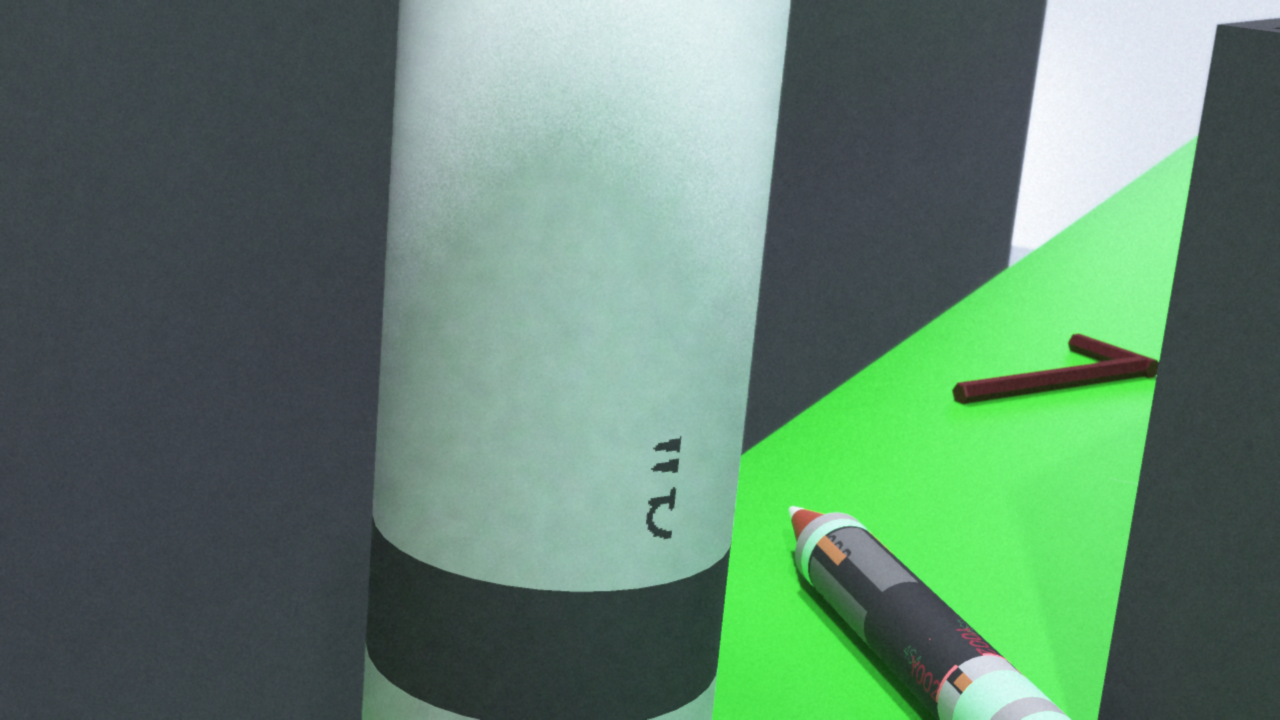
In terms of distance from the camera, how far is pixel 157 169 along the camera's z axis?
17.00 inches

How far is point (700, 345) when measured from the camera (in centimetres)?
24.8

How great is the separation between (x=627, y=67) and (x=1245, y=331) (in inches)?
4.00

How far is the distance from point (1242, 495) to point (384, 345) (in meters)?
0.13

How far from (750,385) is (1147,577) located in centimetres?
56.3

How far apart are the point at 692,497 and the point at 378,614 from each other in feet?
0.16

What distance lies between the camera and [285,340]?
19.45 inches

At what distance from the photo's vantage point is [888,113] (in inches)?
37.86

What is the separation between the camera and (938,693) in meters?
0.30

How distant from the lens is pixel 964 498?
16.63 inches

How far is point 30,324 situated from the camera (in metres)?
0.40

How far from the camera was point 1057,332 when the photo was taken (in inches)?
22.87

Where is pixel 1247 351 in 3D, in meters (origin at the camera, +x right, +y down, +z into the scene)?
(0.088, -0.001, 0.269)

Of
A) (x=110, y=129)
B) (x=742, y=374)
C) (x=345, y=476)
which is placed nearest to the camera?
(x=742, y=374)

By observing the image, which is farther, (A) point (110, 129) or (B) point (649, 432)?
(A) point (110, 129)

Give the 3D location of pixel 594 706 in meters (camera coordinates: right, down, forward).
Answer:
(-0.006, 0.048, 0.256)
